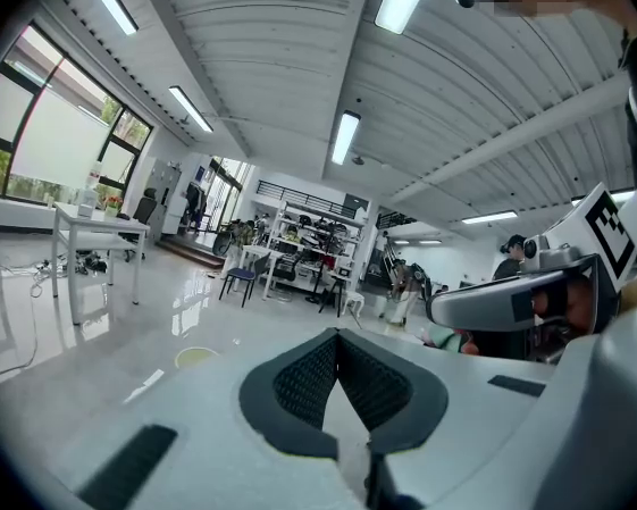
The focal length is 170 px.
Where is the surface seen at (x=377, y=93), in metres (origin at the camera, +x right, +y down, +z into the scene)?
(0.624, -1.804, 1.385)

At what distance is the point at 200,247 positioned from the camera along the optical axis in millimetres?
3916

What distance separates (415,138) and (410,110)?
494mm

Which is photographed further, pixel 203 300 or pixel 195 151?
pixel 195 151

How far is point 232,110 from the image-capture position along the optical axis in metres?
2.29

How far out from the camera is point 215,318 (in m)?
1.75

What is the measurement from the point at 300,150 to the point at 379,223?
122.75 inches

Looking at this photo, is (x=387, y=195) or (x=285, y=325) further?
(x=387, y=195)

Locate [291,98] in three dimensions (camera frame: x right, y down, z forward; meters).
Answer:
(-0.422, -2.126, 1.819)

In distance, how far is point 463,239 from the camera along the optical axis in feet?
13.57

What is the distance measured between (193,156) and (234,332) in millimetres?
5287

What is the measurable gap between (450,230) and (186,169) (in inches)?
310.26

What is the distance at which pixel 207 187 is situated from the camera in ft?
15.54

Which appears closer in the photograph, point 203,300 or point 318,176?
point 203,300

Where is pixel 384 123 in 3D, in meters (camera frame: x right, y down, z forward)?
(0.848, -1.755, 1.810)

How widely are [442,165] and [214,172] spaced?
6.04 metres

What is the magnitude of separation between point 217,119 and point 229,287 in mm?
3233

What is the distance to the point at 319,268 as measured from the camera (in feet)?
12.08

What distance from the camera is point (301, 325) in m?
2.28

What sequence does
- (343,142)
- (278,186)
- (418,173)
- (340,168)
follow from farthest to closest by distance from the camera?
(278,186) > (340,168) > (418,173) > (343,142)

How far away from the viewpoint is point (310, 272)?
3.79m

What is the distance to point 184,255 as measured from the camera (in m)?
3.43

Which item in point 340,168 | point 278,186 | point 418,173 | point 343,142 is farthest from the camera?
point 278,186
